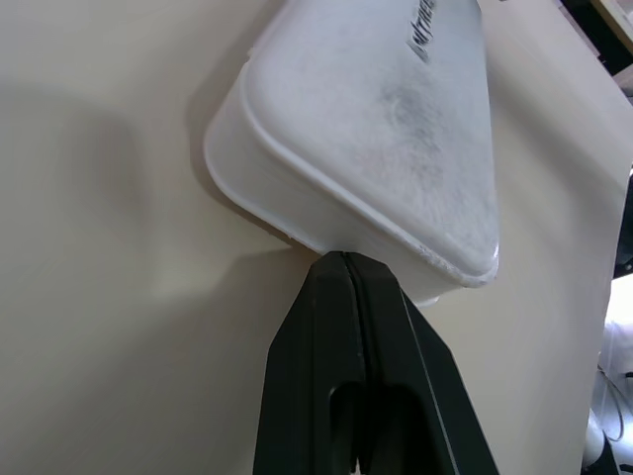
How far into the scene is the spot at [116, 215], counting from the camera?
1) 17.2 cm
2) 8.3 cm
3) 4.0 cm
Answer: 2
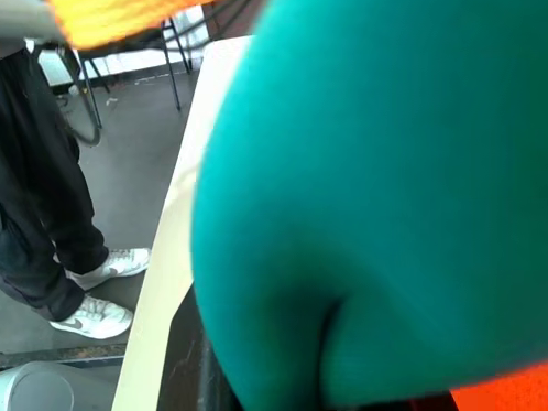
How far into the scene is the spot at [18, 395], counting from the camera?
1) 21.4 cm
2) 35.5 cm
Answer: 2
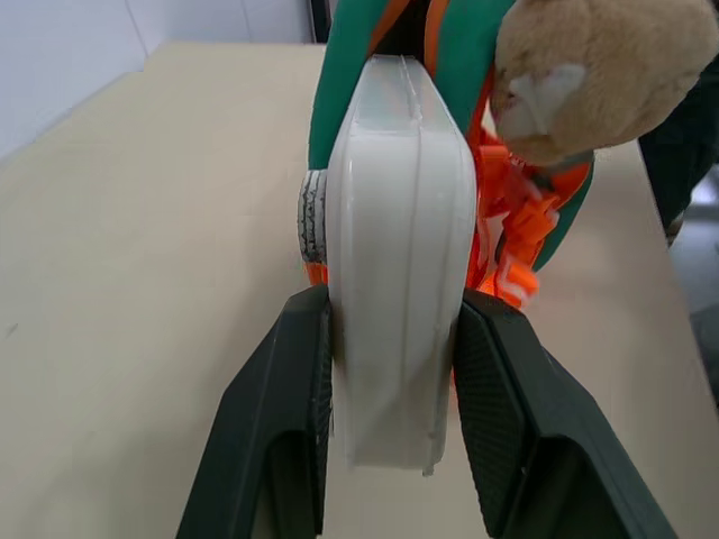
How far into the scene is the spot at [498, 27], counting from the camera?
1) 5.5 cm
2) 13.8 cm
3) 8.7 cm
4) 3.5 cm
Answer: 2
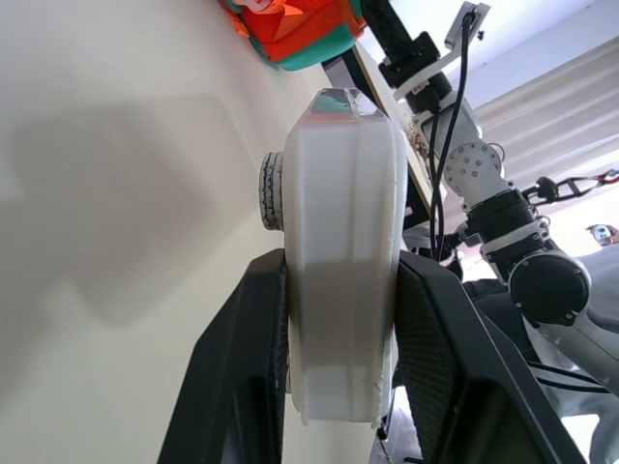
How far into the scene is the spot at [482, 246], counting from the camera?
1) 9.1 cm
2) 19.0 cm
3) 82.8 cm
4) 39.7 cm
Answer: 4
